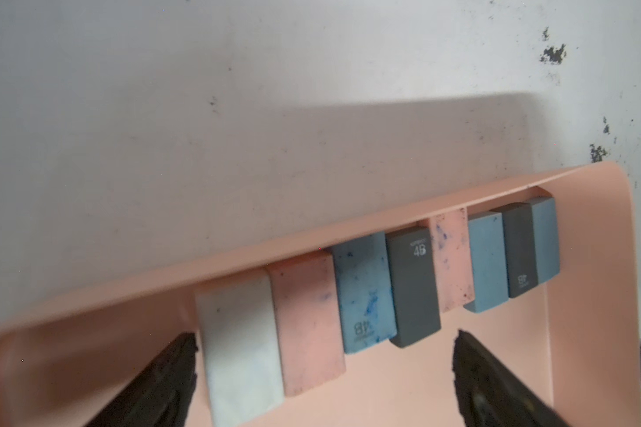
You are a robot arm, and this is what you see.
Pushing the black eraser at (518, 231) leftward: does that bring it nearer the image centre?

Yes.

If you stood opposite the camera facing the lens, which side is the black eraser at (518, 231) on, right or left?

Left.

